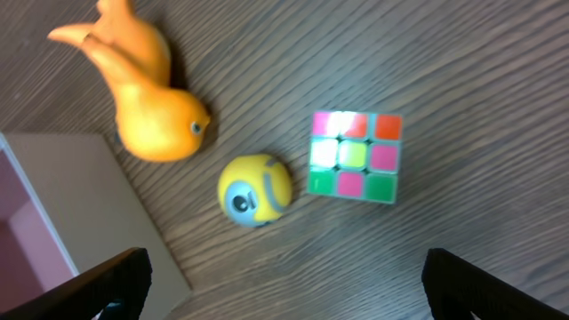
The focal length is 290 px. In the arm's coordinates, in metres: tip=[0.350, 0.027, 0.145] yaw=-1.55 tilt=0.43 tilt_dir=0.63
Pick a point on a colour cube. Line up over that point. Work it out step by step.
Colour cube: pixel (356, 137)
Spot straight below the gripper: (328, 186)
Error right in the picture: about 0.022 m
Error up in the picture: about 0.042 m
Picture right, in the arm's axes = (cos(yaw), sin(yaw)) = (cos(-1.55), sin(-1.55)) = (0.021, -1.000)
Picture up, in the arm's axes = (-sin(yaw), cos(yaw)) = (1.000, 0.021)
Move = error right * picture right + error up * picture up = 0.022 * (0.021, -1.000) + 0.042 * (1.000, 0.021) = (0.042, -0.021) m
Target = tip + move = (0.350, 0.027) + (0.042, -0.021) = (0.392, 0.006) m
Length of the move = sqrt(0.042^2 + (-0.021)^2) = 0.047 m
Lined up before moving (within 0.02 m)? 0.047 >= 0.02, so no
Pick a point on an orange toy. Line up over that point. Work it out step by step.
Orange toy: pixel (163, 118)
Spot straight below the gripper: (328, 186)
Error right in the picture: about -0.122 m
Error up in the picture: about 0.055 m
Picture right, in the arm's axes = (cos(yaw), sin(yaw)) = (cos(-1.55), sin(-1.55)) = (0.021, -1.000)
Picture up, in the arm's axes = (-sin(yaw), cos(yaw)) = (1.000, 0.021)
Move = error right * picture right + error up * picture up = -0.122 * (0.021, -1.000) + 0.055 * (1.000, 0.021) = (0.052, 0.123) m
Target = tip + move = (0.350, 0.027) + (0.052, 0.123) = (0.402, 0.150) m
Length of the move = sqrt(0.052^2 + 0.123^2) = 0.134 m
Lined up before moving (within 0.02 m)? 0.134 >= 0.02, so no
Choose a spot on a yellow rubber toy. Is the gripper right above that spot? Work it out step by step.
Yellow rubber toy: pixel (255, 183)
Spot straight below the gripper: (328, 186)
Error right in the picture: about -0.047 m
Error up in the picture: about 0.008 m
Picture right, in the arm's axes = (cos(yaw), sin(yaw)) = (cos(-1.55), sin(-1.55)) = (0.021, -1.000)
Picture up, in the arm's axes = (-sin(yaw), cos(yaw)) = (1.000, 0.021)
Move = error right * picture right + error up * picture up = -0.047 * (0.021, -1.000) + 0.008 * (1.000, 0.021) = (0.007, 0.047) m
Target = tip + move = (0.350, 0.027) + (0.007, 0.047) = (0.357, 0.074) m
Length of the move = sqrt(0.007^2 + 0.047^2) = 0.048 m
Lined up (within 0.02 m)? 0.048 >= 0.02, so no
